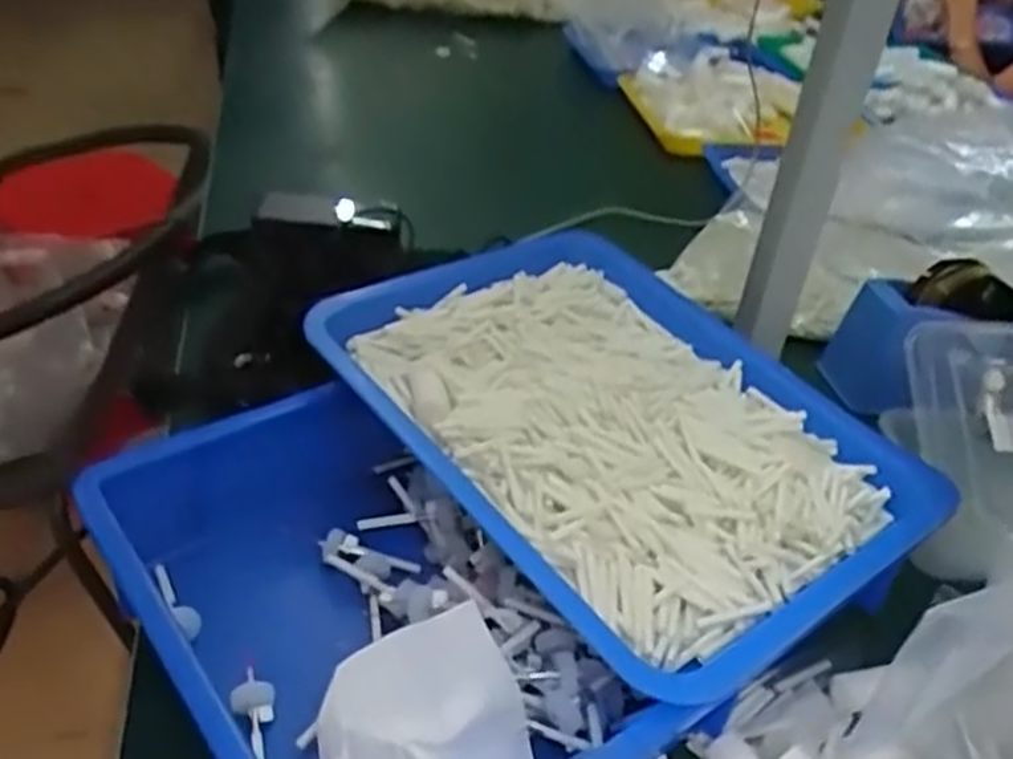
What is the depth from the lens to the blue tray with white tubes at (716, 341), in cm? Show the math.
Edge pixels: (335, 294), (734, 693)
Actual size parallel to the image plane ≈ 33.4 cm
Size in pixels = √((734 - 335)² + (693 - 294)²) = 564 px
Focal length ≈ 880 px
Depth = focal length · actual size / size in pixels = 880 · 33.4 / 564 = 52.1 cm
